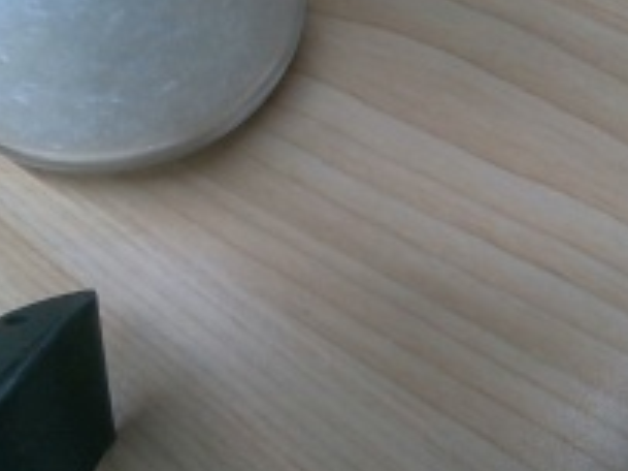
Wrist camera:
> Tell me by how much pixel column 215, row 165 is farther from the camera than pixel column 23, row 323. Give it in mm.
55 mm.
> quick q: pixel column 462, row 345 under 200 mm from the cam? Reply YES or NO.
YES
> From this vantage point, how far off is pixel column 499, row 125? Give it in mm.
It's 134 mm away.
> What distance is pixel column 524, row 357 from the camera at? Give it in mm.
The depth is 110 mm.
> What is the distance between the camera and pixel column 539, row 261? Give it in mm.
Estimated at 118 mm.
> need distance pixel column 462, row 345 to pixel column 524, row 357
Give it in mm.
It's about 10 mm.
> Checking: how far is pixel column 215, row 165 from pixel column 4, row 370? Give it in mm.
Just about 71 mm.
> What's the depth of pixel column 4, row 370 in this frame? Give it in mm.
It's roughly 68 mm from the lens.
